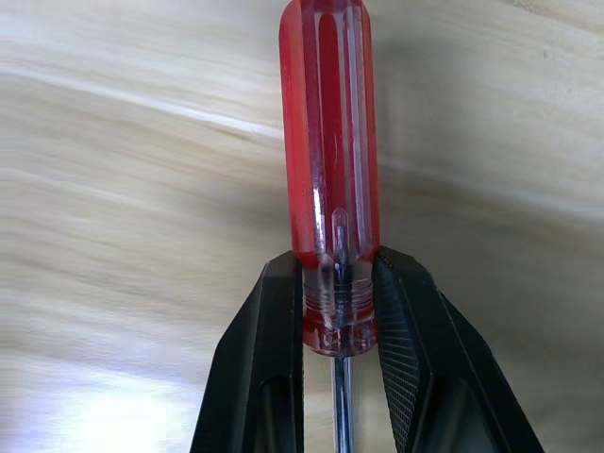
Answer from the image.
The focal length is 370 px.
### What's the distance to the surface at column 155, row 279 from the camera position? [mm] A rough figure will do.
Around 108 millimetres.

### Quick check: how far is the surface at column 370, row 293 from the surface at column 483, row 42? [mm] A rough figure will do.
Close to 86 millimetres.

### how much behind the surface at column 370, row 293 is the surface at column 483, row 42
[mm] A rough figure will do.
Roughly 21 millimetres.

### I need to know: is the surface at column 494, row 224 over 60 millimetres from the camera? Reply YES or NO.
YES

